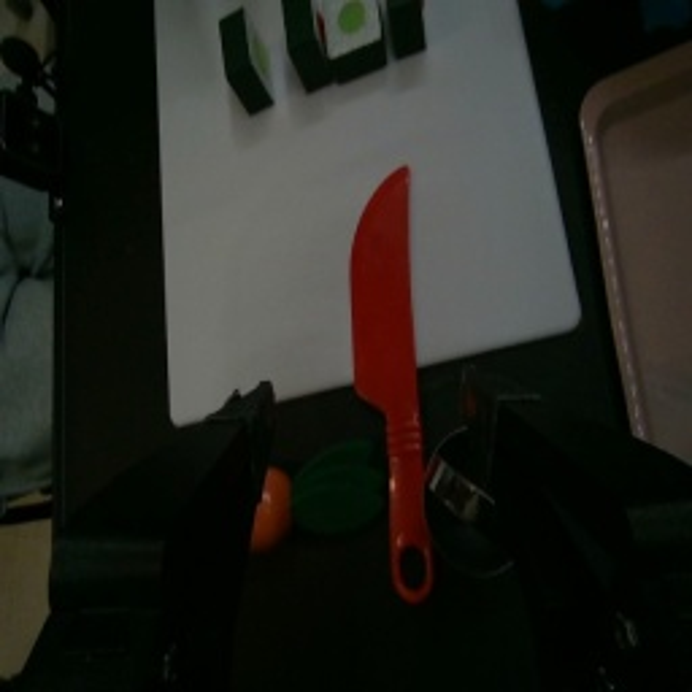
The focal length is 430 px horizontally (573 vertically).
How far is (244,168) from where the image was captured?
30.4 cm

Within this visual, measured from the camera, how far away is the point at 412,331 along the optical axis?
258 millimetres

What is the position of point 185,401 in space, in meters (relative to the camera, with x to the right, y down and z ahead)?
(-0.114, 0.030, 0.297)

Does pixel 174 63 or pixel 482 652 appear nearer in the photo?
pixel 482 652

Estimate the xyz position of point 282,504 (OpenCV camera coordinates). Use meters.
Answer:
(-0.040, 0.072, 0.255)

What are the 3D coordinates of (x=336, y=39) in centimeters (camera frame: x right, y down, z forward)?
(-0.8, -15.1, 28.0)

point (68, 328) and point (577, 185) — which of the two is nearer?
point (577, 185)

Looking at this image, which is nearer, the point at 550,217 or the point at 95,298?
the point at 550,217

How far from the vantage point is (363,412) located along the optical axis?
10.44 inches

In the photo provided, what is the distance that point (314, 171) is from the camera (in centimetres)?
28.9

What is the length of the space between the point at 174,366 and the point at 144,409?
0.033 meters

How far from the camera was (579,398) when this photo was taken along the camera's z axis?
23.3cm

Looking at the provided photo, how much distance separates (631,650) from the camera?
72mm

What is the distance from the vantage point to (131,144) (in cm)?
34.4

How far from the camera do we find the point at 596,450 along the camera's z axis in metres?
0.088

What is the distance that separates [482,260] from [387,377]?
0.254 feet

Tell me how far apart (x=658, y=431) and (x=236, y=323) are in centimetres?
25.4

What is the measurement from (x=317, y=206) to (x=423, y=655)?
0.705 feet

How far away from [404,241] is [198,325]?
0.490ft

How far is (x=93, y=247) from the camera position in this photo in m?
0.336

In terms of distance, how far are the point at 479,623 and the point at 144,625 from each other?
0.210 metres
